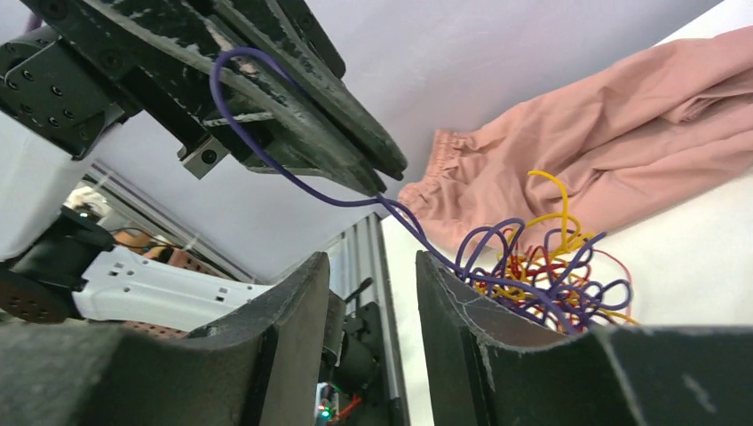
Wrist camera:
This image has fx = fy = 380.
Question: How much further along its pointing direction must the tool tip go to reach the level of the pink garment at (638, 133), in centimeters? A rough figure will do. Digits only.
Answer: 27

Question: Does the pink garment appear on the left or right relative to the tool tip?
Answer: right

